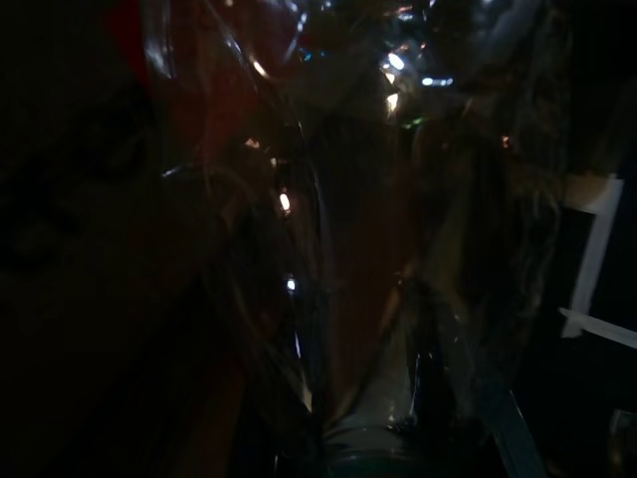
Need depth of point <510, 441> from the camera.
A) 4.0 cm
B) 11.5 cm
C) 6.8 cm
-> C
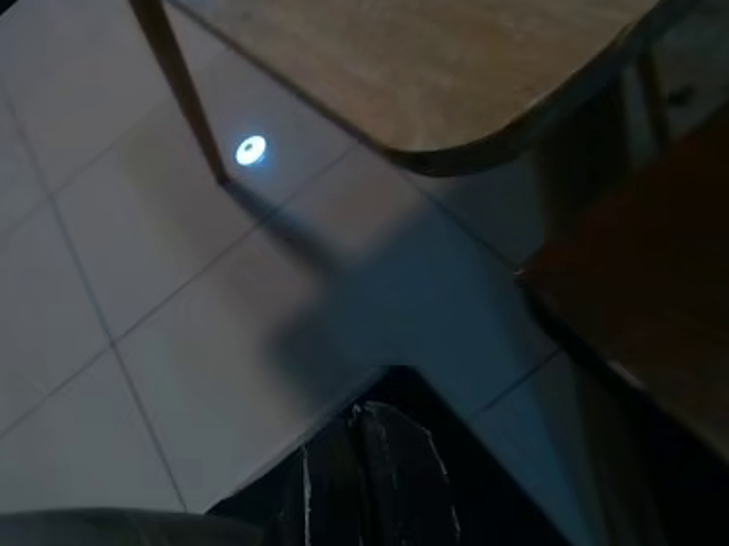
Need depth of point <121, 341> from the camera.
A) 54.7 cm
B) 155.5 cm
C) 92.2 cm
-> B
